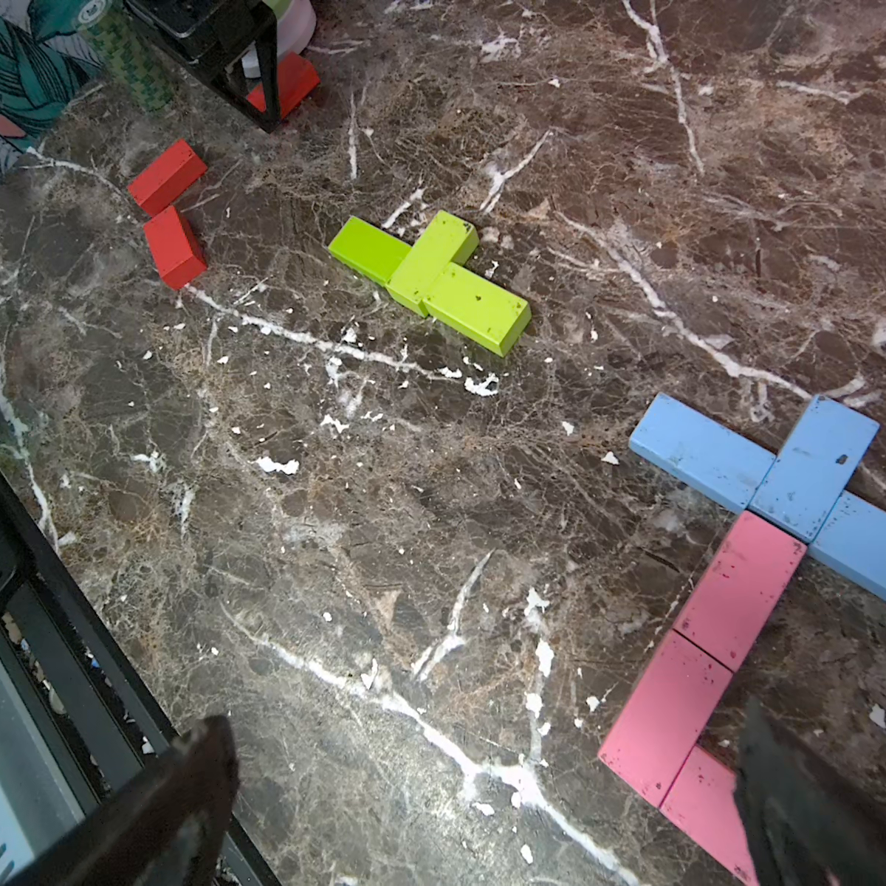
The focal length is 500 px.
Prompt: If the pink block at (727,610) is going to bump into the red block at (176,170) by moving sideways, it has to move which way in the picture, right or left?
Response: Left.

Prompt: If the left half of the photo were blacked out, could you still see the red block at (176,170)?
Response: No.

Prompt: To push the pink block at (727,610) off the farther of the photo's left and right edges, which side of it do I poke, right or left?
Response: Right.

